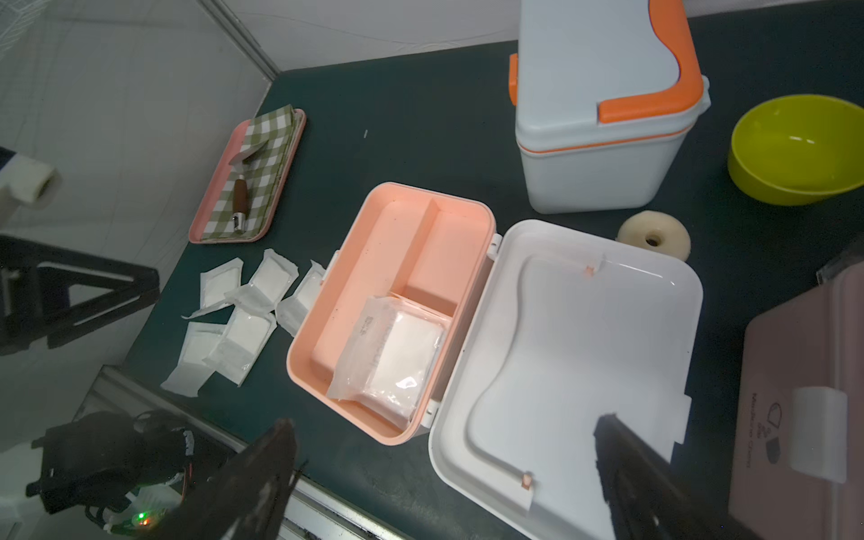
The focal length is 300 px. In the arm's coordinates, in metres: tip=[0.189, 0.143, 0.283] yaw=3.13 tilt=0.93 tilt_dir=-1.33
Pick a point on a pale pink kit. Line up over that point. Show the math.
Pale pink kit: at (789, 360)
Going straight down, the gripper lands at: (509, 423)
Gap right in the image: about 0.198 m
Gap up in the image: about 0.040 m
Image right, in the arm's axes = (cos(yaw), sin(yaw)) = (cos(3.13), sin(3.13)) = (-1.000, 0.012)
Image up, in the arm's axes = (-sin(yaw), cos(yaw)) = (-0.012, -1.000)
Move = gap right * image right + gap up * image up = 0.198 * (-1.000, 0.012) + 0.040 * (-0.012, -1.000) = (-0.198, -0.038) m
Goal = tip + move = (0.189, 0.143) + (-0.198, -0.038) = (-0.009, 0.105) m
Length of the move = sqrt((-0.198)^2 + (-0.038)^2) = 0.202 m
Already lined up (within 0.02 m)? 0.202 >= 0.02, so no
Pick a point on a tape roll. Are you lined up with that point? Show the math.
Tape roll: at (655, 238)
Going straight down, the gripper lands at: (509, 423)
Gap right in the image: about 0.167 m
Gap up in the image: about 0.175 m
Image right, in the arm's axes = (cos(yaw), sin(yaw)) = (cos(3.13), sin(3.13)) = (-1.000, 0.012)
Image up, in the arm's axes = (-sin(yaw), cos(yaw)) = (-0.012, -1.000)
Move = gap right * image right + gap up * image up = 0.167 * (-1.000, 0.012) + 0.175 * (-0.012, -1.000) = (-0.169, -0.173) m
Goal = tip + move = (0.189, 0.143) + (-0.169, -0.173) = (0.020, -0.030) m
Length of the move = sqrt((-0.169)^2 + (-0.173)^2) = 0.242 m
Lined up (within 0.02 m)? 0.242 >= 0.02, so no
